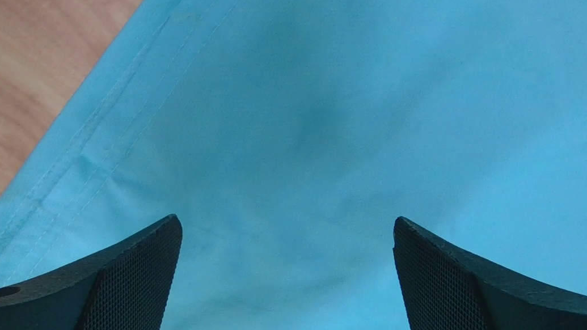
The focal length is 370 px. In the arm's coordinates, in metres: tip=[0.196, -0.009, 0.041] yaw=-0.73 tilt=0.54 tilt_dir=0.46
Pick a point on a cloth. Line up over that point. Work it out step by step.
Cloth: pixel (304, 105)
Spot straight below the gripper: (271, 192)
Error right in the image ≈ 0.016 m
Error up in the image ≈ 0.042 m
Image right, in the arm's axes = (cos(yaw), sin(yaw)) = (cos(-0.73), sin(-0.73)) = (0.745, -0.667)
Image up, in the arm's axes = (-sin(yaw), cos(yaw)) = (0.667, 0.745)
Move = error right * image right + error up * image up = 0.016 * (0.745, -0.667) + 0.042 * (0.667, 0.745) = (0.040, 0.021) m
New position = tip + move = (0.196, -0.009) + (0.040, 0.021) = (0.236, 0.012) m
Distance to move = sqrt(0.040^2 + 0.021^2) = 0.045 m
Lined up before the move (within 0.02 m)? 0.045 >= 0.02, so no
